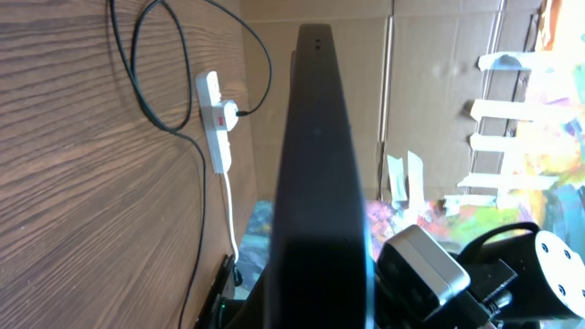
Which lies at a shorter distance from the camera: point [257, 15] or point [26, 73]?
point [26, 73]
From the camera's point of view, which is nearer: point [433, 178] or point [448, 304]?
point [448, 304]
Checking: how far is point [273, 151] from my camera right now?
around 1022 millimeters
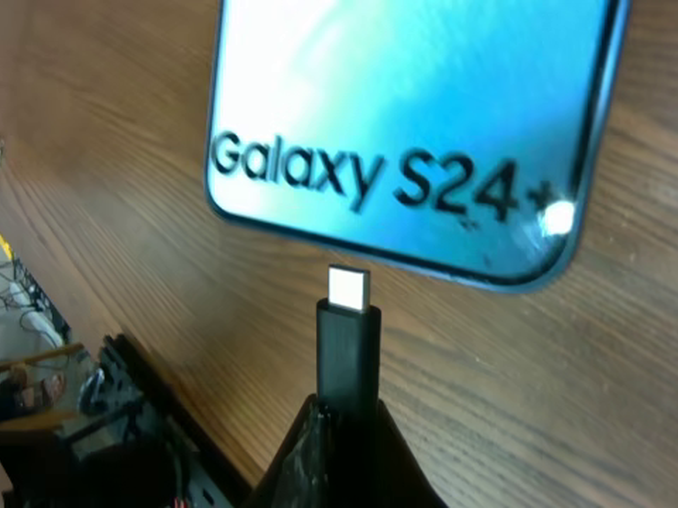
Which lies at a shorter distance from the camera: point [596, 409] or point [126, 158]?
point [596, 409]
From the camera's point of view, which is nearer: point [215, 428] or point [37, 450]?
point [37, 450]
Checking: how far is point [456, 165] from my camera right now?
around 66 millimeters
